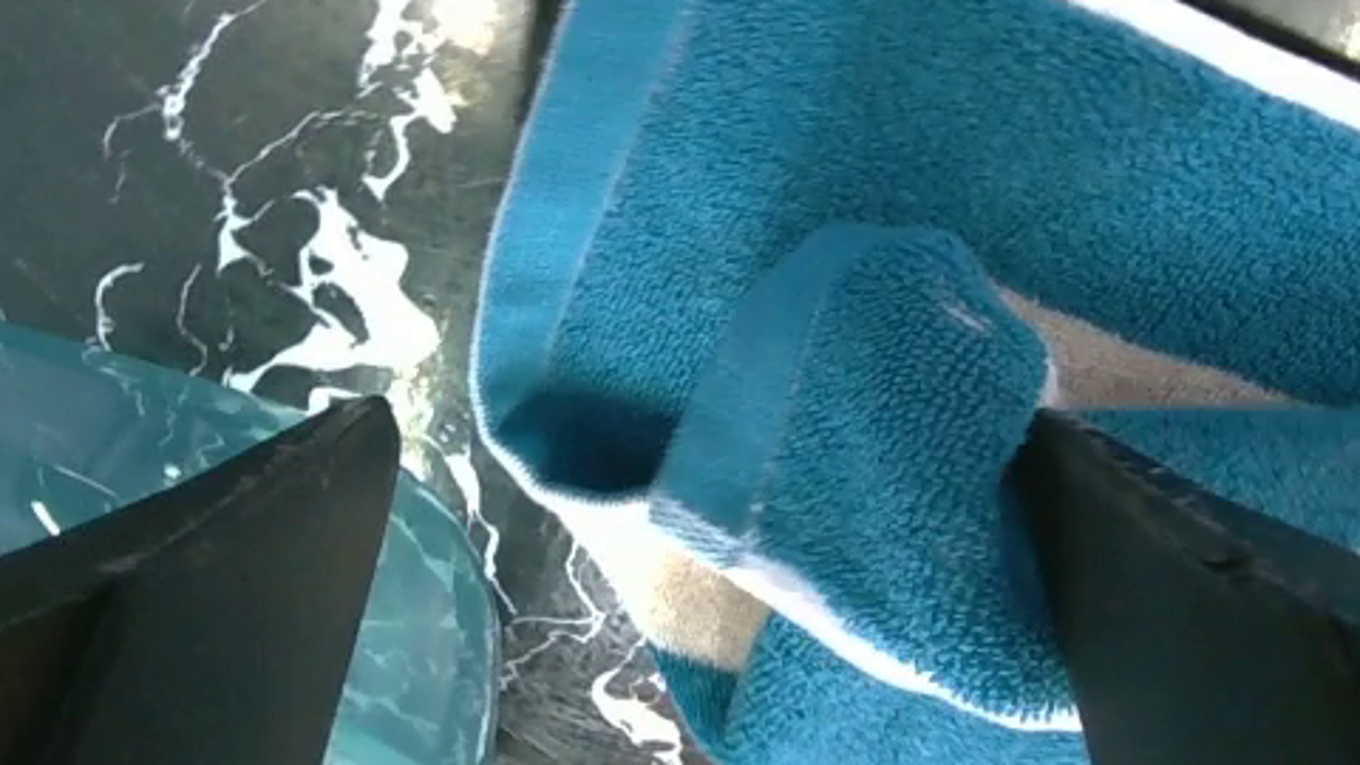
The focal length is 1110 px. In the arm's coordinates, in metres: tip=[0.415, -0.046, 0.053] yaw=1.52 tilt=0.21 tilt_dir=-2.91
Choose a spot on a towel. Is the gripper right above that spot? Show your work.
Towel: at (882, 177)
Going straight down, the gripper lands at: (712, 380)
Error right in the picture ≈ 0.023 m
Error up in the picture ≈ 0.018 m
Picture right, in the arm's axes = (cos(yaw), sin(yaw)) = (cos(1.52), sin(1.52)) = (0.051, 0.999)
Picture up, in the arm's axes = (-sin(yaw), cos(yaw)) = (-0.999, 0.051)
Move = error right * picture right + error up * picture up = 0.023 * (0.051, 0.999) + 0.018 * (-0.999, 0.051) = (-0.017, 0.024) m
Target = tip + move = (0.415, -0.046) + (-0.017, 0.024) = (0.398, -0.022) m
Length of the move = sqrt((-0.017)^2 + 0.024^2) = 0.029 m
Lined up (within 0.02 m)? 0.029 >= 0.02, so no
